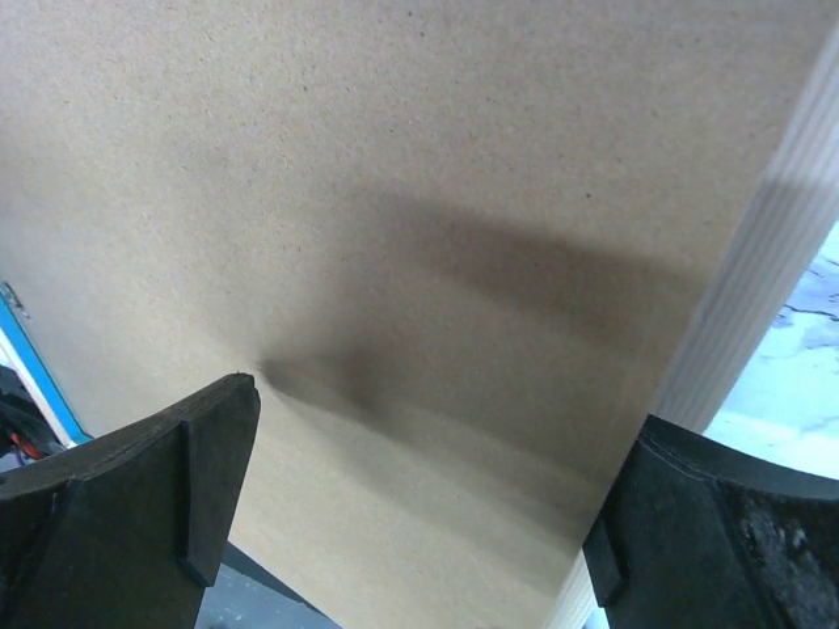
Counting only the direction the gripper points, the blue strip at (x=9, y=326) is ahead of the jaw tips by 0.102 m.
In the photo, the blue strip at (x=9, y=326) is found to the left of the gripper.
